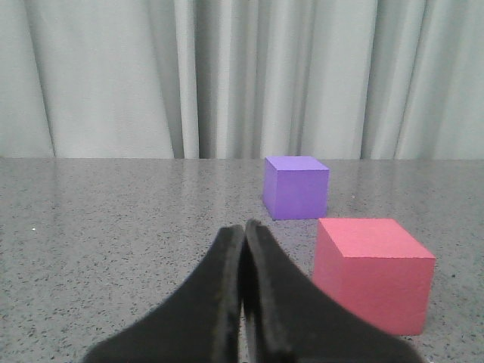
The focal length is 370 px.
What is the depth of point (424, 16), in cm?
65.6
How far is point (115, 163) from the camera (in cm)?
61.7
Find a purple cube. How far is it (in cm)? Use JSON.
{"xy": [296, 181], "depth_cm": 41.2}
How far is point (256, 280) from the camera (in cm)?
8.7
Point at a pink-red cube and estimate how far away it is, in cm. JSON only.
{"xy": [373, 268], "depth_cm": 23.4}
